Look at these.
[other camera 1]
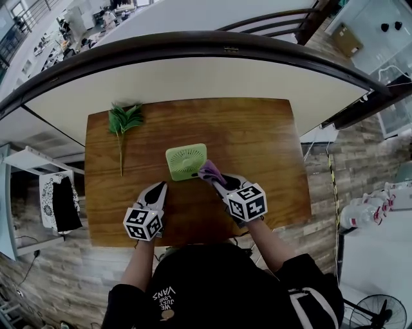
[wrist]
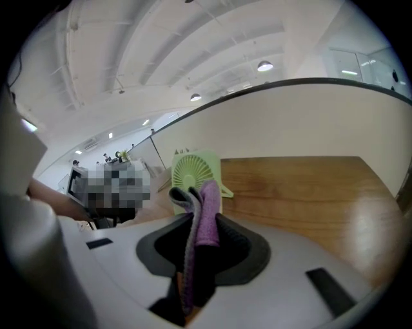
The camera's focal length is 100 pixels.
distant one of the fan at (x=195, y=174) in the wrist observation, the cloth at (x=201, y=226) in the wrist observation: the fan
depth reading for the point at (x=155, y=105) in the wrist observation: 3.5 metres
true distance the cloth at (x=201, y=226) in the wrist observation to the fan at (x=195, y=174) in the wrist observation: 0.1 metres
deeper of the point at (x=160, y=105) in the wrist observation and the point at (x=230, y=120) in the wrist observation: the point at (x=160, y=105) in the wrist observation
